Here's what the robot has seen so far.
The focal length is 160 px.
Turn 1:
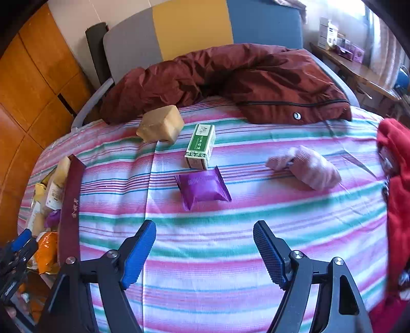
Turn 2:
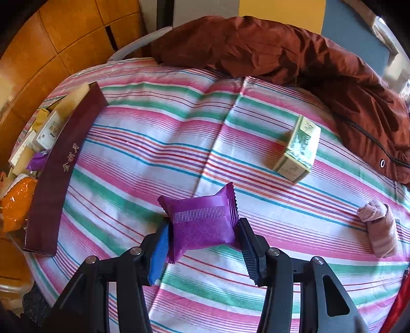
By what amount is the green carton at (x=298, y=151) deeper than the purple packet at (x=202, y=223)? About 2.2 cm
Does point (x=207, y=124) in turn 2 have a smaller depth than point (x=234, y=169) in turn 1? Yes
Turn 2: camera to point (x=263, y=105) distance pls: About 18.6 cm
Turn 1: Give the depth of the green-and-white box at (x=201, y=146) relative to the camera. About 22.9 cm
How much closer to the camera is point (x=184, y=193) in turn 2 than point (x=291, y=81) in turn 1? 8.6 cm
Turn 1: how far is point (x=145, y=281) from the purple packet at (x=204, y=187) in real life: About 15.5 cm
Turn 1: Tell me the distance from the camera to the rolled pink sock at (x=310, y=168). About 17.6 cm
